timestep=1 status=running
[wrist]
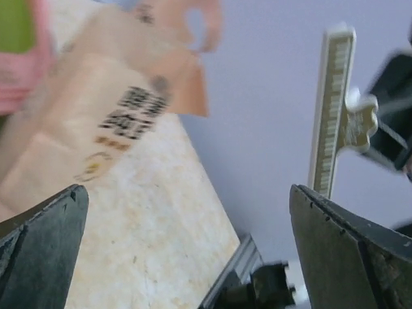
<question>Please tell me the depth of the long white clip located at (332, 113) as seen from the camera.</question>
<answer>0.246 meters</answer>
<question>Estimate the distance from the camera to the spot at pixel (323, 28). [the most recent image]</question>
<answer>0.891 meters</answer>
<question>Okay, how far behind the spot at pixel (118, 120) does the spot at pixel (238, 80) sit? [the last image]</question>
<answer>0.662 meters</answer>
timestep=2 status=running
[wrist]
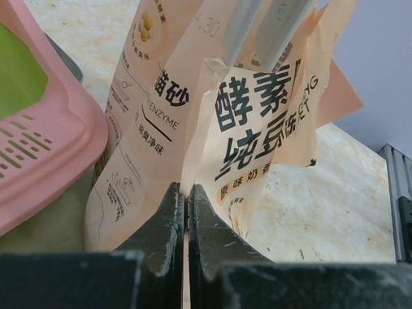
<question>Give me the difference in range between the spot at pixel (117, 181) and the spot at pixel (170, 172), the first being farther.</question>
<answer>0.030 meters</answer>
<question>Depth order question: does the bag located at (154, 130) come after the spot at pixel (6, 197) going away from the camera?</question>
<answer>No</answer>
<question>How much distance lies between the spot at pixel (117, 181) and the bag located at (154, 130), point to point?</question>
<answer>0.044 meters</answer>
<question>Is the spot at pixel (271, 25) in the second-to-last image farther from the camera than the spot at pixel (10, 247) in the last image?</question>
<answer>Yes</answer>
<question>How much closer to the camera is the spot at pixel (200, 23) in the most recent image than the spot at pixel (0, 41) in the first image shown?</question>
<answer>0.323 meters</answer>
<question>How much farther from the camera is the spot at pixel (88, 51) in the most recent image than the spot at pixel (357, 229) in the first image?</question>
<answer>0.432 meters</answer>
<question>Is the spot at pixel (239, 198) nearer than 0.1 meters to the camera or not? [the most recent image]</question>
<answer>No</answer>
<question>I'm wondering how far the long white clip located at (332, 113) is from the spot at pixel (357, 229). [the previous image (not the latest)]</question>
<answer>0.163 meters</answer>
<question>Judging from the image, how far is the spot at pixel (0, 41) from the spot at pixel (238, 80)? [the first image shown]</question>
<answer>0.638 meters</answer>
